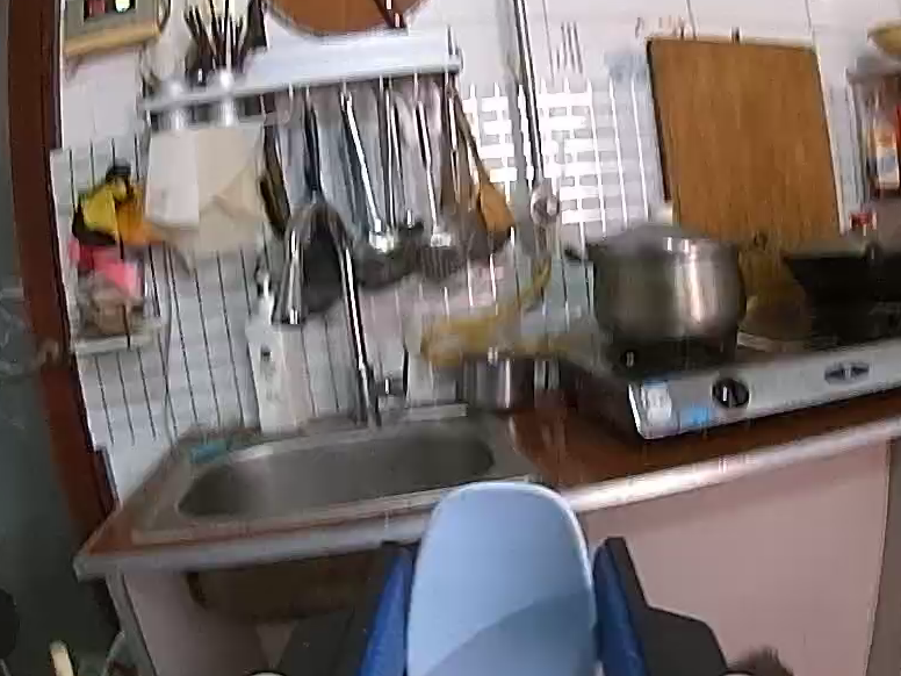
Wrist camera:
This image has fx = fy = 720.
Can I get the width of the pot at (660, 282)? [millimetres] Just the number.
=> 229
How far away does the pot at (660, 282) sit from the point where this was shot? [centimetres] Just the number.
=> 103.2
